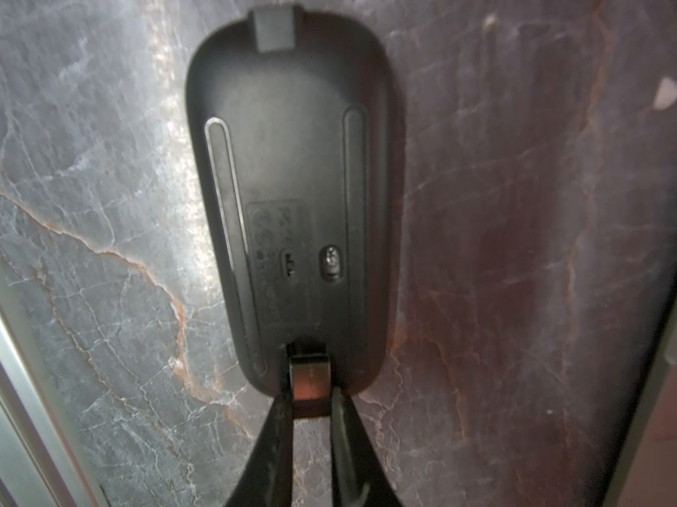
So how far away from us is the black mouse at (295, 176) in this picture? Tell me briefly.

Roughly 6.9 cm from the viewpoint.

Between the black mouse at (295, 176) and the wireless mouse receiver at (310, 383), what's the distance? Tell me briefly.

I'd say 5.9 cm.

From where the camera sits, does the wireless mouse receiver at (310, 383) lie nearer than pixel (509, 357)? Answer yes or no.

yes

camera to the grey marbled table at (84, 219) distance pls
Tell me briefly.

The camera is 9.1 cm from the grey marbled table at (84, 219).

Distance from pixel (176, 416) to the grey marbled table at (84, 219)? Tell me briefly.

~8.9 cm

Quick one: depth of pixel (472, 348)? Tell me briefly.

About 12.8 cm.

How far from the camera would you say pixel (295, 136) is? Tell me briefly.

6.6 cm, roughly.

